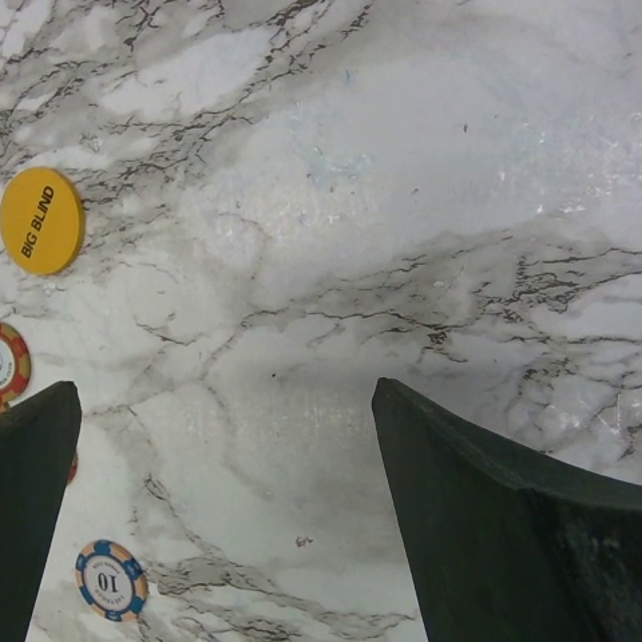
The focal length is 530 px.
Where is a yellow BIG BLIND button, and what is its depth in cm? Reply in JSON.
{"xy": [43, 221], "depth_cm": 23.4}
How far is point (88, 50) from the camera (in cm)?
21.6
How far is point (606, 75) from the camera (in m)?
0.148
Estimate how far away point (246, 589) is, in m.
0.221
